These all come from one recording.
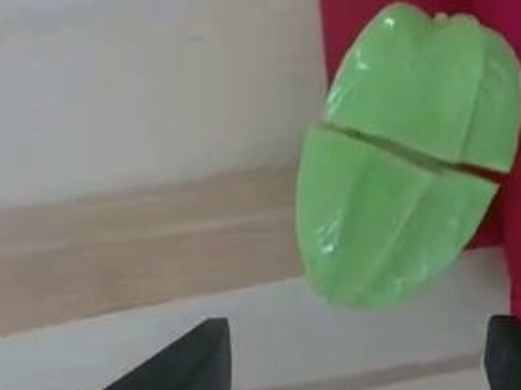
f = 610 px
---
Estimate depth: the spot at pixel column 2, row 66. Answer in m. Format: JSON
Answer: {"result_m": 0.173}
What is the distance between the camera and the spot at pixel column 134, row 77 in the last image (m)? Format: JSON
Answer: {"result_m": 0.171}
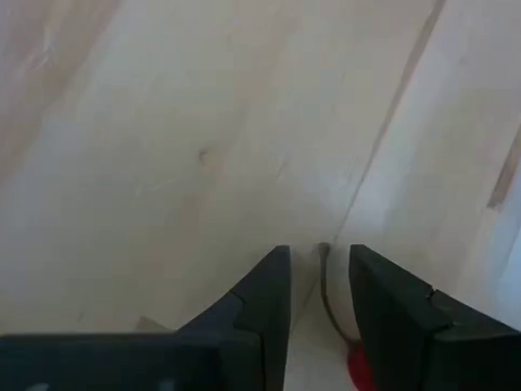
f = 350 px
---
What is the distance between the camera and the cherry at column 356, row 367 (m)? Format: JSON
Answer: {"result_m": 0.107}
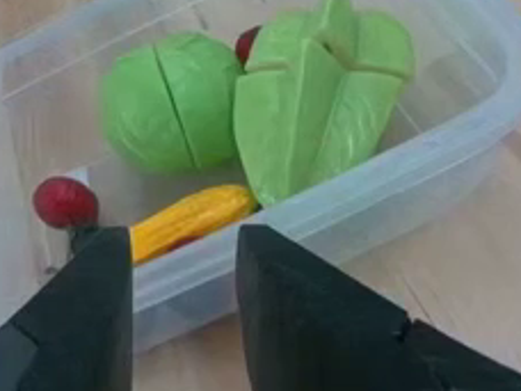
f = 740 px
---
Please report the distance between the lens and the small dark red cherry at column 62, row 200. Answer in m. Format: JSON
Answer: {"result_m": 0.240}
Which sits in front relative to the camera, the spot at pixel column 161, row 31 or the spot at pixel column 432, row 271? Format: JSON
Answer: {"result": "spot at pixel column 432, row 271"}
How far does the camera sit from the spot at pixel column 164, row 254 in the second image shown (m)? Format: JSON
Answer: {"result_m": 0.107}
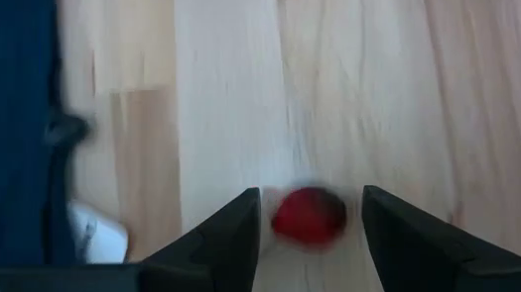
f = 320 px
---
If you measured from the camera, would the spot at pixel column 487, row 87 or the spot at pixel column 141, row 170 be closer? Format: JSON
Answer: {"result": "spot at pixel column 487, row 87"}
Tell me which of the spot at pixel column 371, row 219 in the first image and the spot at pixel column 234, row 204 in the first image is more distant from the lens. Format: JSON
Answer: {"result": "spot at pixel column 234, row 204 in the first image"}
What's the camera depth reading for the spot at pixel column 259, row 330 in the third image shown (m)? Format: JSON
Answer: {"result_m": 0.098}
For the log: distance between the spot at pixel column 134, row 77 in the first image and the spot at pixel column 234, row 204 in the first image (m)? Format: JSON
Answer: {"result_m": 0.045}
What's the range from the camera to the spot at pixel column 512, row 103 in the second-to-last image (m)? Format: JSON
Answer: {"result_m": 0.186}
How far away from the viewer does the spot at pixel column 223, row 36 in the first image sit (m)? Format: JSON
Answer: {"result_m": 0.167}
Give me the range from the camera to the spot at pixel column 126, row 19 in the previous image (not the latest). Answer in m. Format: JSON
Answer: {"result_m": 0.257}
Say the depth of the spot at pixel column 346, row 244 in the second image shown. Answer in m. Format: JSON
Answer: {"result_m": 0.111}
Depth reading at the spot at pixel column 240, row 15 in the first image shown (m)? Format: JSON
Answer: {"result_m": 0.165}
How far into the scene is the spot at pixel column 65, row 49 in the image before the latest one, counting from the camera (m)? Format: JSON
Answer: {"result_m": 0.255}
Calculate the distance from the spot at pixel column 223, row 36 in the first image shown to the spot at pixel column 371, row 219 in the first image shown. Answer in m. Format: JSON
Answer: {"result_m": 0.066}
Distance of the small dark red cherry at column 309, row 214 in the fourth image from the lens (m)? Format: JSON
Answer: {"result_m": 0.101}
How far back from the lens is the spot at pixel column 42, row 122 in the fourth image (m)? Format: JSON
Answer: {"result_m": 0.138}
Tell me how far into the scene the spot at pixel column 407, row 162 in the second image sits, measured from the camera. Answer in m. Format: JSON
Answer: {"result_m": 0.114}
